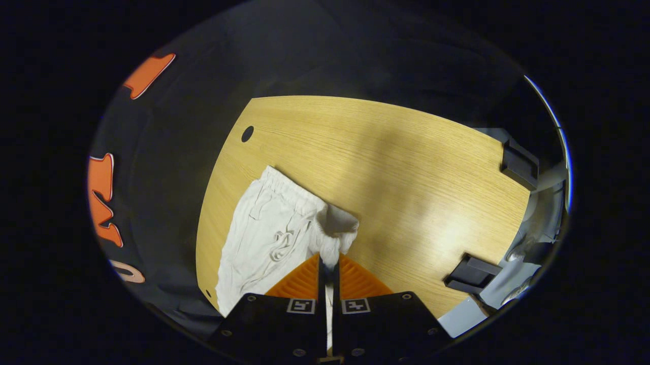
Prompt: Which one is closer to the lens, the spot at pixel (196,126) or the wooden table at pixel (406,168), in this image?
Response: the wooden table at pixel (406,168)

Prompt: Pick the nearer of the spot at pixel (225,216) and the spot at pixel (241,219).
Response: the spot at pixel (241,219)

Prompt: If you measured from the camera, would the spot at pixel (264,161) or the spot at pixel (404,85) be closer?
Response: the spot at pixel (264,161)

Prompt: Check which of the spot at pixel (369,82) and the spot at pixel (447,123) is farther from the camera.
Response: the spot at pixel (369,82)

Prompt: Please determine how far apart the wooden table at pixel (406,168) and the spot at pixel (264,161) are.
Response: 28.7 centimetres

